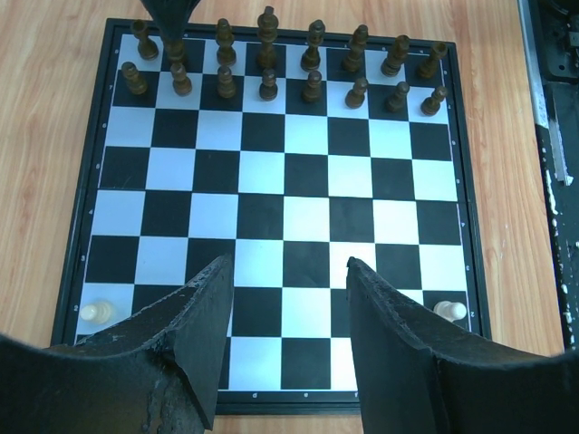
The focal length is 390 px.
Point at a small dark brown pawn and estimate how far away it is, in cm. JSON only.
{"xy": [431, 103], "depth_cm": 33.2}
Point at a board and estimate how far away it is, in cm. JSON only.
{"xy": [290, 184], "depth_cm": 31.2}
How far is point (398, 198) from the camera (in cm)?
31.7
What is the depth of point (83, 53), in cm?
35.2
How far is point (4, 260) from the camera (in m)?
0.298
